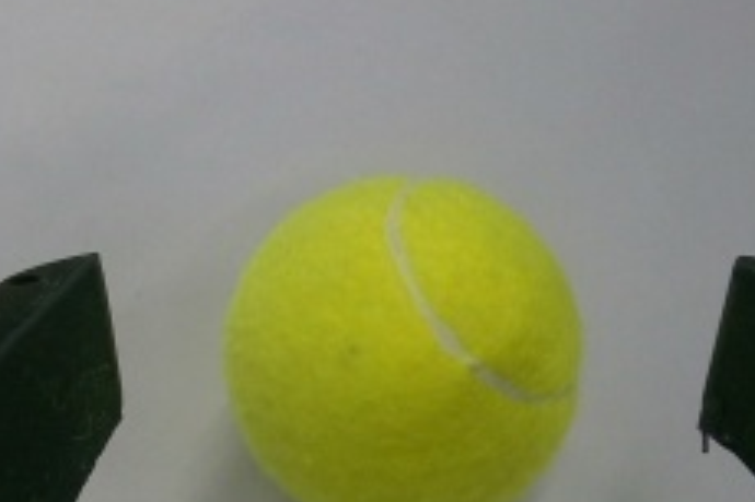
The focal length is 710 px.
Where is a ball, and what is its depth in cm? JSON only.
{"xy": [405, 355], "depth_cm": 10.4}
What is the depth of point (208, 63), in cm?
20.7
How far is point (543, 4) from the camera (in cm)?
24.9
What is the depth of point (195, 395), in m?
0.160
